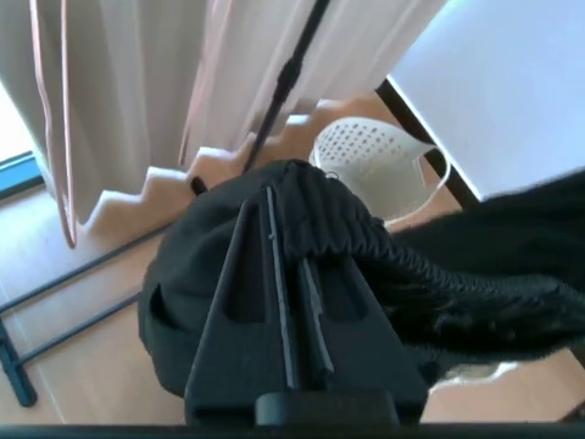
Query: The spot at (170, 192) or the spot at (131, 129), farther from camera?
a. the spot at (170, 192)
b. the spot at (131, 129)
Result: a
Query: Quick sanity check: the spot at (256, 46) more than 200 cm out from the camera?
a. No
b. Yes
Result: a
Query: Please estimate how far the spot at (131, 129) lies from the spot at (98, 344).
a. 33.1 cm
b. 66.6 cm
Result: b
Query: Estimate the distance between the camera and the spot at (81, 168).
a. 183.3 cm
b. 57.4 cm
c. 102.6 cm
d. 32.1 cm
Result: c
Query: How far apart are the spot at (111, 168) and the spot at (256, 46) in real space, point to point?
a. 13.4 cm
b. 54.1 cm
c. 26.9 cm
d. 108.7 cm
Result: b
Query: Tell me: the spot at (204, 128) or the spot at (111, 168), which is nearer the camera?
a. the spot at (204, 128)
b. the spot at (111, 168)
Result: b
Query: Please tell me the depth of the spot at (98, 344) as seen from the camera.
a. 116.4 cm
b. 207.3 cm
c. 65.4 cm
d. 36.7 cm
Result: a
